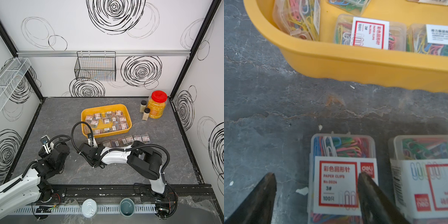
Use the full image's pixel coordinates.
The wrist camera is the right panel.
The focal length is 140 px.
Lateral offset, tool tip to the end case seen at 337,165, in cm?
1.5 centimeters right
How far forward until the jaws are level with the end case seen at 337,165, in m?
0.013 meters
